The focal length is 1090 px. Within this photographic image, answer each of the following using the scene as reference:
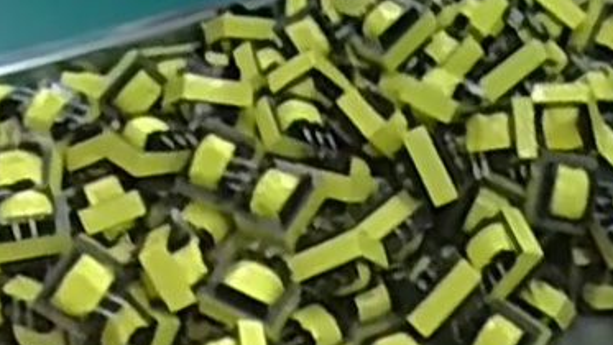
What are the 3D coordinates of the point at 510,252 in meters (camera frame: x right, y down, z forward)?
(0.061, 0.024, 0.323)

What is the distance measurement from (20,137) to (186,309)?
86 millimetres

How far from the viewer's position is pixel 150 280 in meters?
0.32

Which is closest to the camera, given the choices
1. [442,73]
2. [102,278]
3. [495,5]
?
[102,278]

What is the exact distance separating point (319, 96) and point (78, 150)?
0.265 feet

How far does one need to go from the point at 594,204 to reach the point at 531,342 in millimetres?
48

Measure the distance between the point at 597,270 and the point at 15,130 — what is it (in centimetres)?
19.3

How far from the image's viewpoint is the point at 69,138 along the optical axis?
36.4 centimetres

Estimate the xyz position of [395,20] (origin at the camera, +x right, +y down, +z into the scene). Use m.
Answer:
(0.030, -0.052, 0.368)

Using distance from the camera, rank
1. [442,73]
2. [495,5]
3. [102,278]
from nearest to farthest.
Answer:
1. [102,278]
2. [442,73]
3. [495,5]

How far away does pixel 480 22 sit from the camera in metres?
0.40

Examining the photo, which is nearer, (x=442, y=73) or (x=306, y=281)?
(x=306, y=281)

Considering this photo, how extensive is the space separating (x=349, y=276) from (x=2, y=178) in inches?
4.48

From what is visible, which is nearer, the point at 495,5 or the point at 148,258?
the point at 148,258

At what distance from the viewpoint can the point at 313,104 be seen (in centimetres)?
36.5

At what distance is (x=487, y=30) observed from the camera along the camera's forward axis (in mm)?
403

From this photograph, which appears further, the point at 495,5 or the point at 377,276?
the point at 495,5

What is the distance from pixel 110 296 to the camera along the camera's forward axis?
0.32 metres

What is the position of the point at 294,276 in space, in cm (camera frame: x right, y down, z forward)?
(-0.3, 3.1, 32.8)

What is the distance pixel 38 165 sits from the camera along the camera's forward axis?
0.35 meters

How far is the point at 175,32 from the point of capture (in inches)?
17.29

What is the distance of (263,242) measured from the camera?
328 millimetres

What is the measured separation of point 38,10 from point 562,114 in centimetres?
28.6
